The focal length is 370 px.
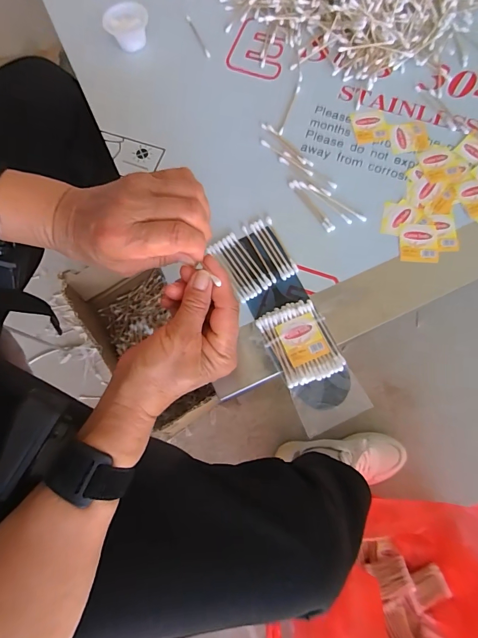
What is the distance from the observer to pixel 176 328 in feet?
0.888

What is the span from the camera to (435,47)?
1.497ft

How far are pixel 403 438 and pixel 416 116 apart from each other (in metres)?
0.609

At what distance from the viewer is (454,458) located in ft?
2.454

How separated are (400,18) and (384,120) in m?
0.140

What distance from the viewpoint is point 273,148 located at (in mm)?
429

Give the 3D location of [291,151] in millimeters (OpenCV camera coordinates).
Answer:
(60, -191, 426)

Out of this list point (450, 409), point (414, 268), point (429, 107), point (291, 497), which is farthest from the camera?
point (450, 409)

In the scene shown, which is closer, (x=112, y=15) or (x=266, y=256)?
(x=266, y=256)

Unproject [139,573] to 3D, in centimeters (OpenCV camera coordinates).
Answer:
(-7.7, 19.7, 28.9)

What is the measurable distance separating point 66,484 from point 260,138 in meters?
0.394

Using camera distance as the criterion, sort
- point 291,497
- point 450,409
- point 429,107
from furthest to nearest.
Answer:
point 450,409
point 429,107
point 291,497

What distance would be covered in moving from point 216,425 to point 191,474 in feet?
1.490

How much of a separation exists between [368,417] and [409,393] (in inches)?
4.22

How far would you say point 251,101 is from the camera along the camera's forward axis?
1.463 feet

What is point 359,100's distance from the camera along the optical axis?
446 millimetres

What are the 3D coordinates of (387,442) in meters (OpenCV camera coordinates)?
(0.292, 0.244, 0.735)

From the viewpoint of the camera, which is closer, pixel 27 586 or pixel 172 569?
pixel 27 586

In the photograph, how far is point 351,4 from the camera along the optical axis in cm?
43.3

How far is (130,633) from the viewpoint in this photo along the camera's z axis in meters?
0.286

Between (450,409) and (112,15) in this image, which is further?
(450,409)

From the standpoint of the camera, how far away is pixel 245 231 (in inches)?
15.88

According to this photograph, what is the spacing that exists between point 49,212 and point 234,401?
599mm
